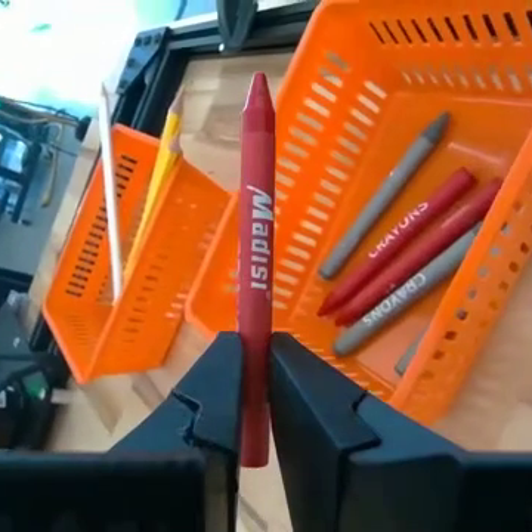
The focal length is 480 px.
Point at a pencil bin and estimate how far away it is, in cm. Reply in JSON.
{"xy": [114, 334], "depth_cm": 28.4}
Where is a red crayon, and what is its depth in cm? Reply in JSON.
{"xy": [432, 207], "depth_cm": 19.3}
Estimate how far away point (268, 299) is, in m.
0.105
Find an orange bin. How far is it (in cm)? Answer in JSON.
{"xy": [501, 61], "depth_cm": 17.1}
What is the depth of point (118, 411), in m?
0.356
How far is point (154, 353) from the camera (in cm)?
31.6
